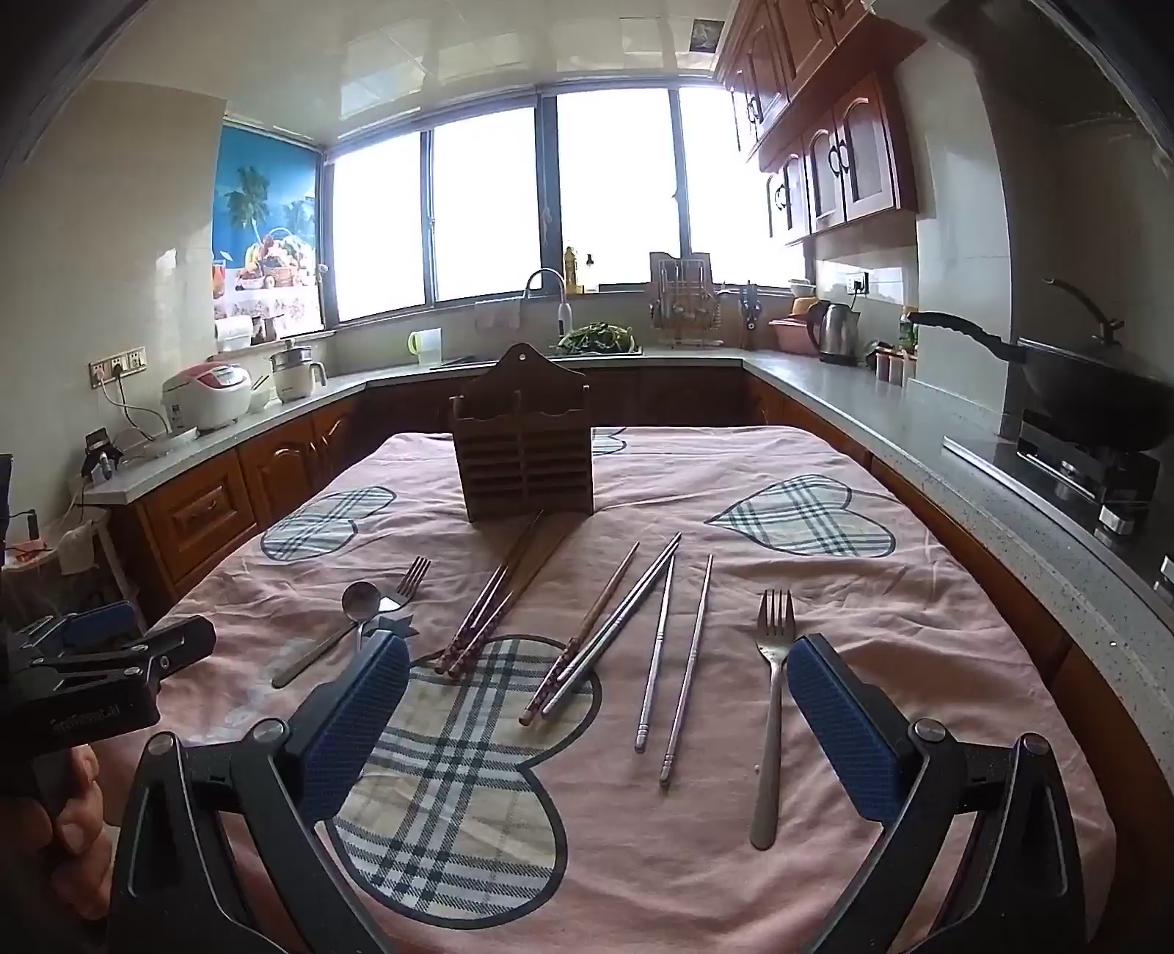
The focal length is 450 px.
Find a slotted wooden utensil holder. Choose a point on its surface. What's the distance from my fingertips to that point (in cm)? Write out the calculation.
Where the fingertips would meet: pixel (600, 628), depth ≈ 12.9 cm
Slotted wooden utensil holder: pixel (519, 422), depth ≈ 44.9 cm
Ahead = object depth − fingertip depth = 44.9 − 12.9 = 32.0 cm
Right of the fingertips ≈ -7.9 cm
Down from the fingertips ≈ -11.9 cm
Distance = √(ahead² + right² + down²) = √(32.0² + (-7.9)² + (-11.9)²) = 35.0 cm
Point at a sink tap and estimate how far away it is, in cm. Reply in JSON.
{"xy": [564, 306], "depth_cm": 179.5}
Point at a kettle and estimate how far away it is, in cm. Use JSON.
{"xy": [837, 323], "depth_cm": 133.4}
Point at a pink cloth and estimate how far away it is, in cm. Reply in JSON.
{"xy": [662, 872], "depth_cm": 14.9}
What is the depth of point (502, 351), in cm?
199.9
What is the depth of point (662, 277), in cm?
167.1
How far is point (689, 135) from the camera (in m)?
1.67
